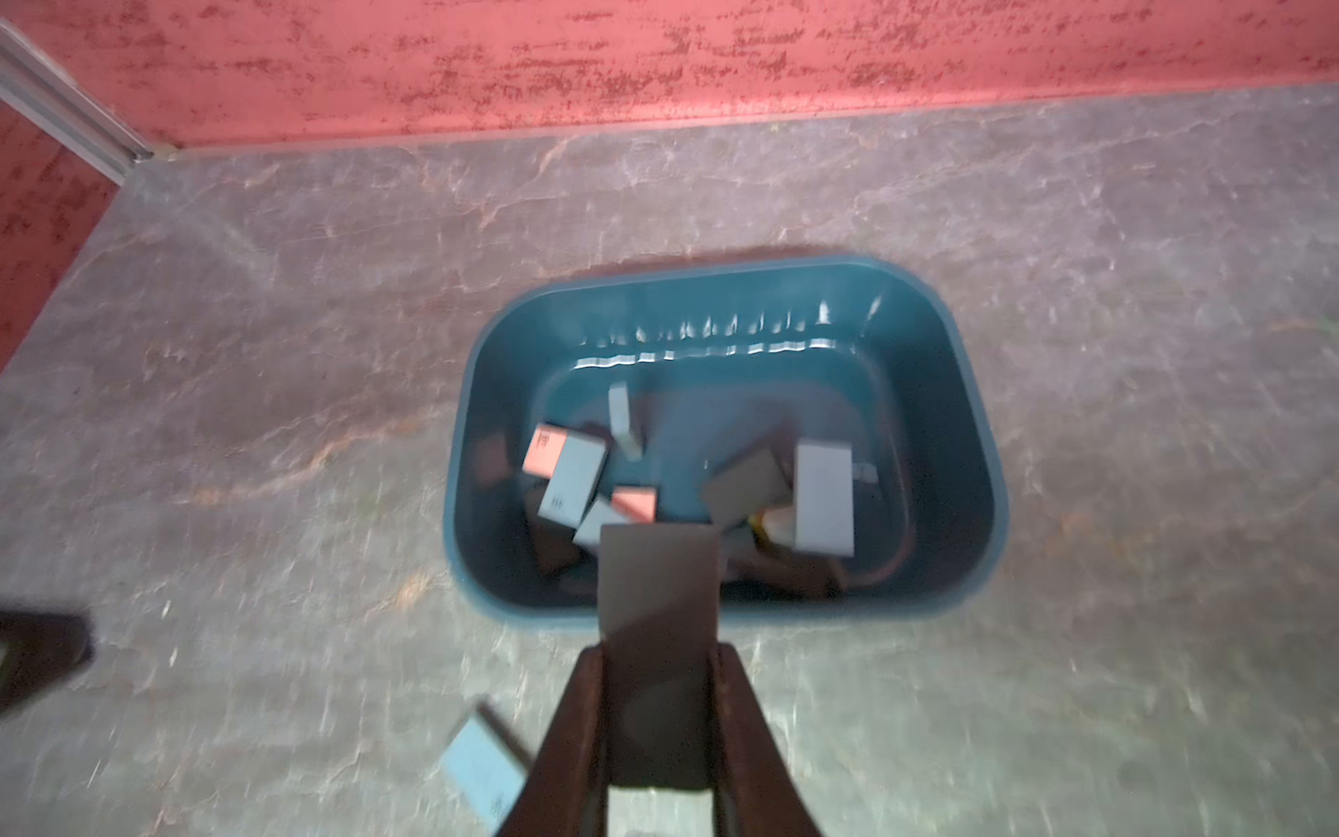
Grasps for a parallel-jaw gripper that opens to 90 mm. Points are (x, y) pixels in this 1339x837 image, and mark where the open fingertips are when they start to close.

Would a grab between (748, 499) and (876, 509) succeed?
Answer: Yes

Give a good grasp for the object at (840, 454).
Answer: [[763, 508], [861, 514]]

